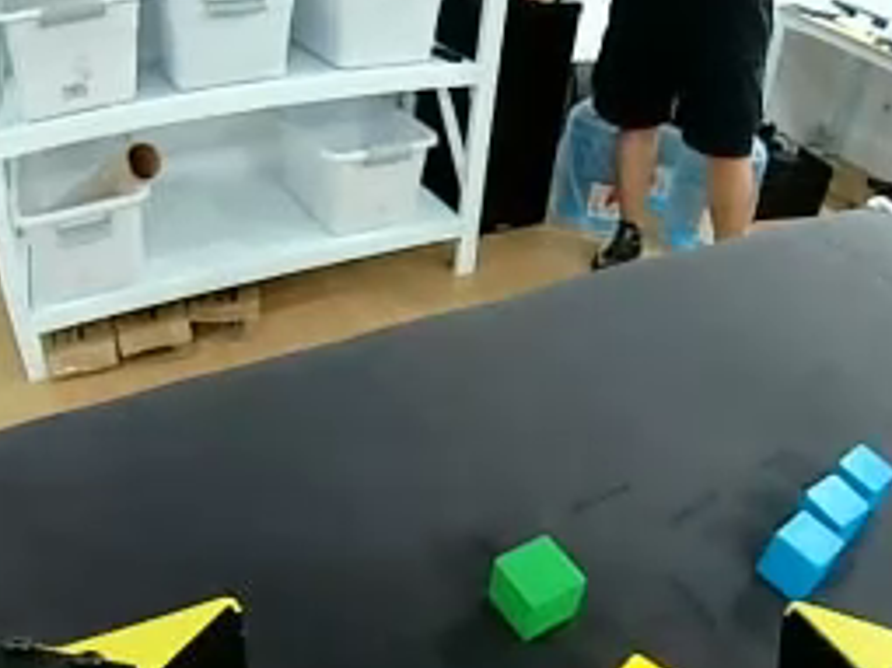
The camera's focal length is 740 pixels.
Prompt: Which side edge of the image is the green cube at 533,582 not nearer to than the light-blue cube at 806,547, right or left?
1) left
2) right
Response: 2) right

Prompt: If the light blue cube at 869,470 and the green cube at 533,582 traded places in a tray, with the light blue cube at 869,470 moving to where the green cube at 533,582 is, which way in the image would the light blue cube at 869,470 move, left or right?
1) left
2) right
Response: 1) left

